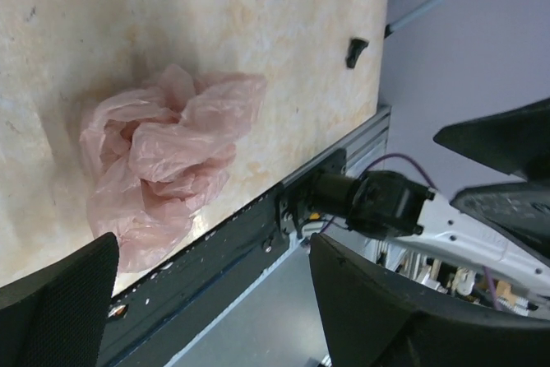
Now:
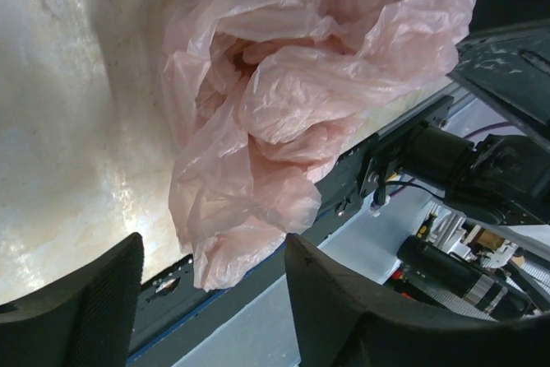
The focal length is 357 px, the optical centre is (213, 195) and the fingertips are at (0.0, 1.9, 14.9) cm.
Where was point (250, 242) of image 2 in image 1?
[145, 242]
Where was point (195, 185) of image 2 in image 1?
[106, 214]
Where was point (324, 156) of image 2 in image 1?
[195, 191]
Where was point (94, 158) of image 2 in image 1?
[48, 211]
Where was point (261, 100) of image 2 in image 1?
[139, 154]
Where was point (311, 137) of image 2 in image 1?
[184, 179]
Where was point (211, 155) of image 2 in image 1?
[114, 190]
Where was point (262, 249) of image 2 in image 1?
[157, 249]
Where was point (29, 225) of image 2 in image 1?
[8, 256]
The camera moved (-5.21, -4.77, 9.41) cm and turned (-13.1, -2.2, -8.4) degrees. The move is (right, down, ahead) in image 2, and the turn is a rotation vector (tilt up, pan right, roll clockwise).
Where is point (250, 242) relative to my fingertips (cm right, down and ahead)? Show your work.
Match in image 1: (145, 242)
Lens distortion: small
With the camera's turn undone = (145, 242) rotated by (13.1, 2.2, 8.4) degrees = (159, 151)
Disparity in x = 159 − 250 = -91 px
Pixels from centre = 159 − 213 = -54 px
Depth = (focal length × move right − pixels from centre × move ahead) ÷ disparity = (357 × (-5.21) − (-54) × 9.41) ÷ (-91) = (-1859.97 − (-508.14)) ÷ (-91) = -1351.83 ÷ (-91) = 14.9 cm
Right of the camera = (x − centre x) × depth ÷ focal length = (250 − 213) × 14.9 ÷ 357 = 1.5 cm
Down from the camera = (y − centre y) × depth ÷ focal length = (242 − 195) × 14.9 ÷ 357 = 2.0 cm
From the fingertips = (right, down, depth) − fingertips = (1.5, 2.0, 14.9) − (0.0, 1.9, 14.9) = (1.5, 0.1, 0.0) cm
If I closed now, would that point be between the fingertips? yes
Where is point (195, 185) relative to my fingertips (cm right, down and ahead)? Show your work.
Match in image 1: (106, 214)
Lens distortion: small
With the camera's turn undone = (106, 214) rotated by (13.1, 2.2, 8.4) degrees = (123, 117)
Disparity in x = 123 − 195 = -72 px
Pixels from centre = 123 − 213 = -90 px
Depth = (focal length × move right − pixels from centre × move ahead) ÷ disparity = (357 × (-5.21) − (-90) × 9.41) ÷ (-72) = (-1859.97 − (-846.9)) ÷ (-72) = -1013.07 ÷ (-72) = 14.1 cm
Right of the camera = (x − centre x) × depth ÷ focal length = (195 − 213) × 14.1 ÷ 357 = -0.7 cm
Down from the camera = (y − centre y) × depth ÷ focal length = (185 − 195) × 14.1 ÷ 357 = -0.4 cm
From the fingertips = (right, down, depth) − fingertips = (-0.7, -0.4, 14.1) − (0.0, 1.9, 14.9) = (-0.7, -2.3, -0.8) cm
If I closed now, would that point be between the fingertips? no
